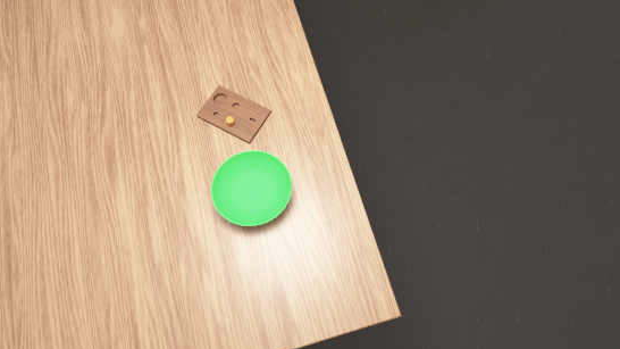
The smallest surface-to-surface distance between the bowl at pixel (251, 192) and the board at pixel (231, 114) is 4.3 centimetres.
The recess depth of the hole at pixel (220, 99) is 0.9 centimetres.
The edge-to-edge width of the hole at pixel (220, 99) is 3.4 centimetres.
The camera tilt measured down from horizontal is 67°.
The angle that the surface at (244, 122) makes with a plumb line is 89°.
